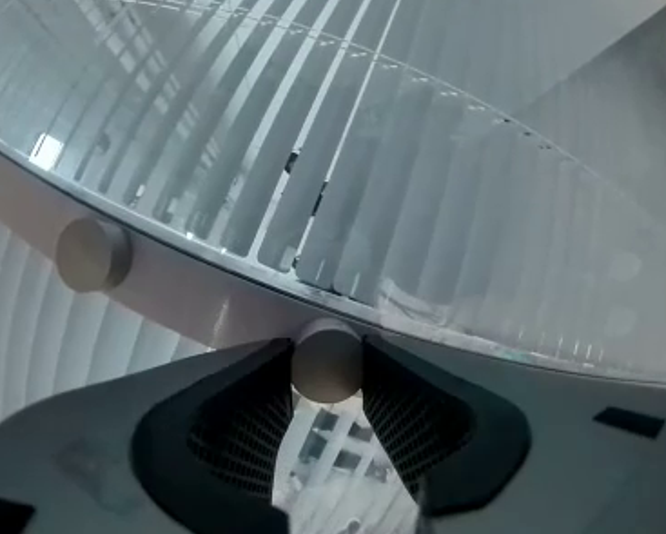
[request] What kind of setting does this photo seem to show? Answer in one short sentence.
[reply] It looks like an indoor space with long pale slats, seen partly through or reflected in a shiny curved surface.
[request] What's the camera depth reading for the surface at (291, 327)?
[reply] ~109 millimeters.
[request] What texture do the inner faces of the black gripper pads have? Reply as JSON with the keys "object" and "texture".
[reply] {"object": "black gripper pads", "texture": "grid-like ridges"}
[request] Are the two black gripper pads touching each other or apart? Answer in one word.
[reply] Apart
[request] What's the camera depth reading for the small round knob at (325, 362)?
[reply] ~102 millimeters.
